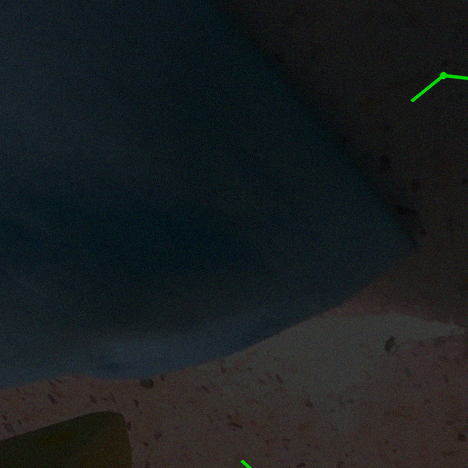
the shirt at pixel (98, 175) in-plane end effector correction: left: 1.7 inches and up: 1.5 inches
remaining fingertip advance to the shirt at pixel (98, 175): 1.3 inches
